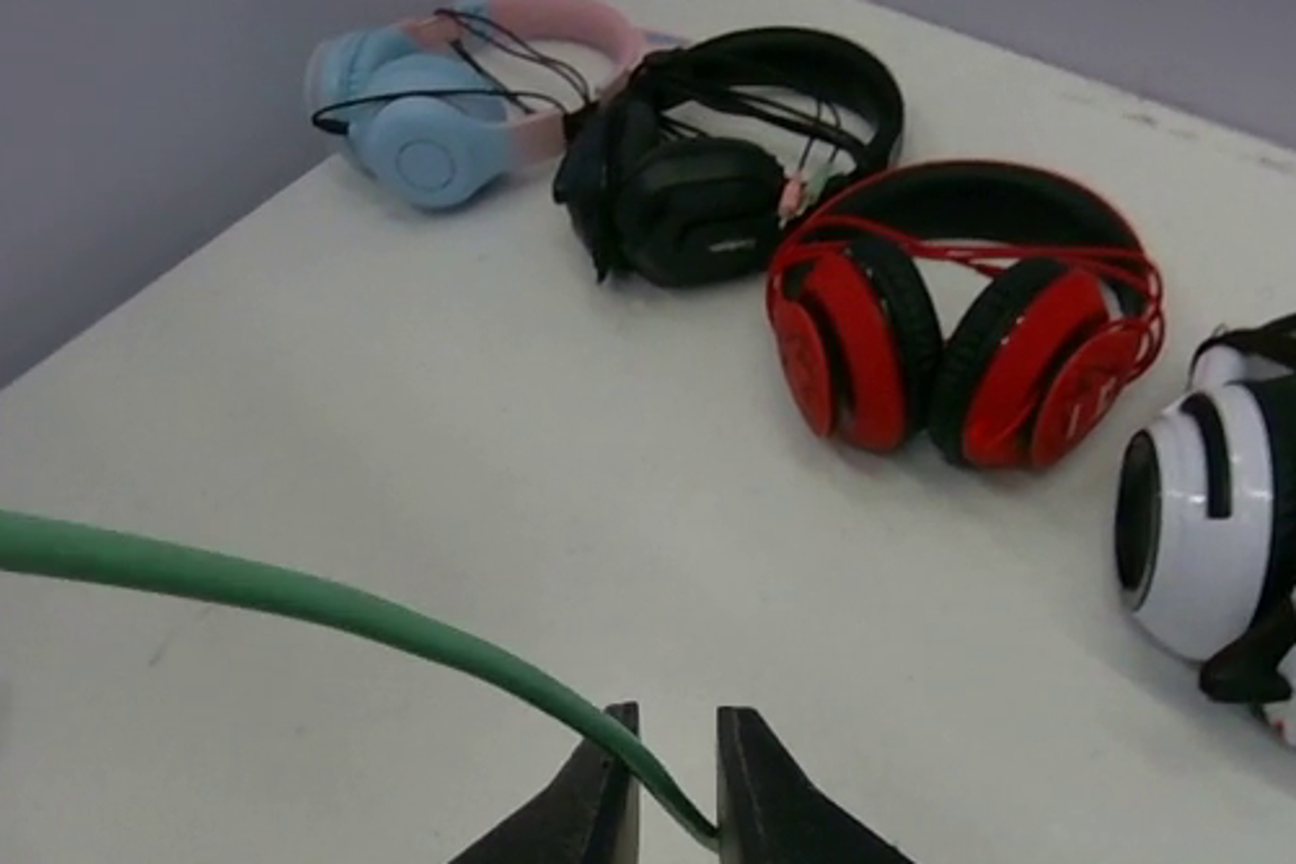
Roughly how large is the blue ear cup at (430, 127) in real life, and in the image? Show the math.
Actual size ≈ 8.4 cm
Endpoints: (370, 169), (492, 86)
Size in pixels = sqrt((492 - 370)^2 + (169 - 86)^2) = 148 px
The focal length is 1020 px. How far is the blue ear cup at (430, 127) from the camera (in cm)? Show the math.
Depth = focal length * actual size / size in pixels = 1020 * 8.4 / 148 = 57.9 cm
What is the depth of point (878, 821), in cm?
37.7
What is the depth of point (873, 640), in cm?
41.6
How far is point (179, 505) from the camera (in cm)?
53.3
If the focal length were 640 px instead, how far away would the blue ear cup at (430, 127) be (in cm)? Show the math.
Depth = focal length * actual size / size in pixels = 640 * 8.4 / 148 = 36.3 cm
